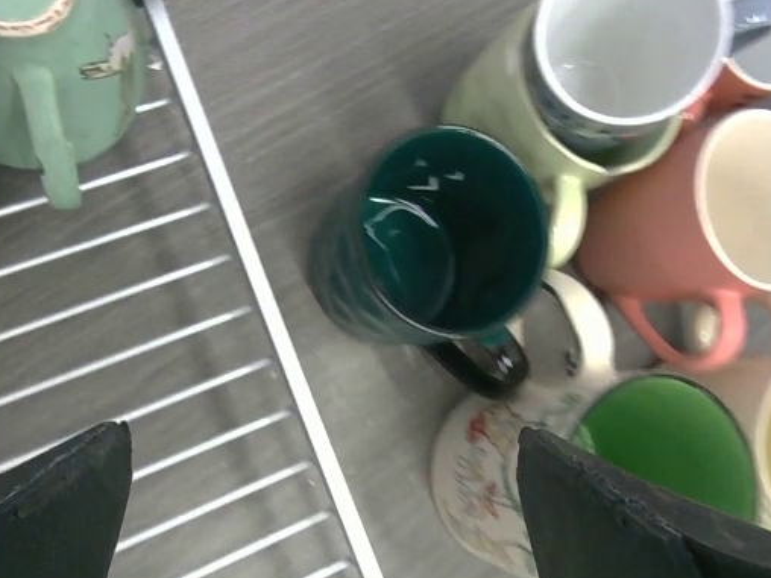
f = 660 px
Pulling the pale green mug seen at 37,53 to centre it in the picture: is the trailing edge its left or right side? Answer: left
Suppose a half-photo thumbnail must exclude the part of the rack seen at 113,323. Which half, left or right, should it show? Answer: right
